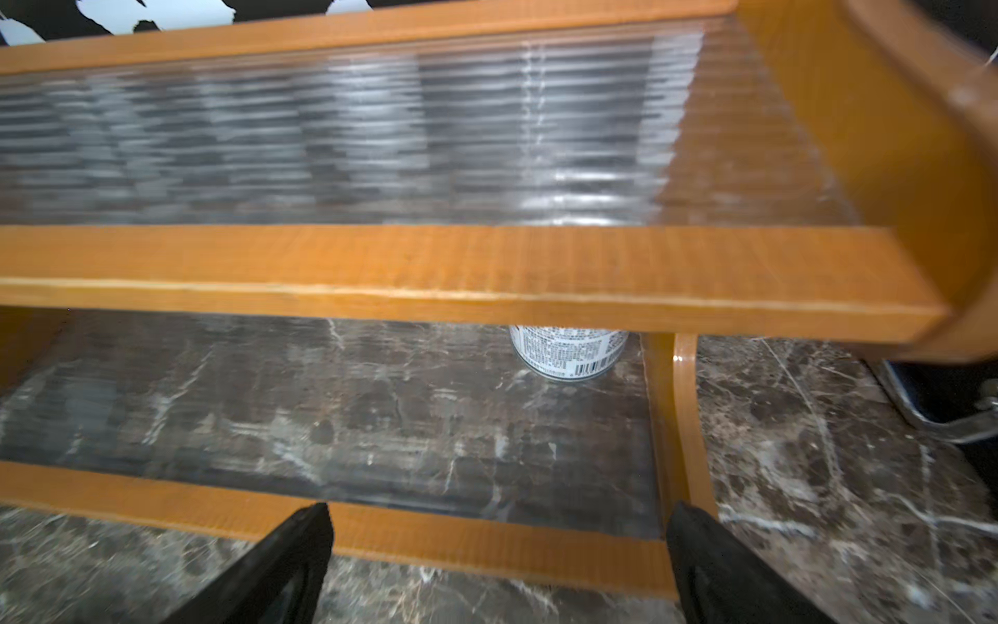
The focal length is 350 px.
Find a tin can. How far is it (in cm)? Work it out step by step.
Location: (566, 354)
Opposite edges: (516, 351), (619, 357)
Apparent size = √((619 − 516)² + (357 − 351)²) = 103 px
True size ≈ 5.7 cm
Distance = focal length × true size ÷ apparent size = 350 × 5.7 ÷ 103 = 19.4 cm
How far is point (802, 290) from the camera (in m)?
0.061
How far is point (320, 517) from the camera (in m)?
0.090
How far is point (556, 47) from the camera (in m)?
0.128
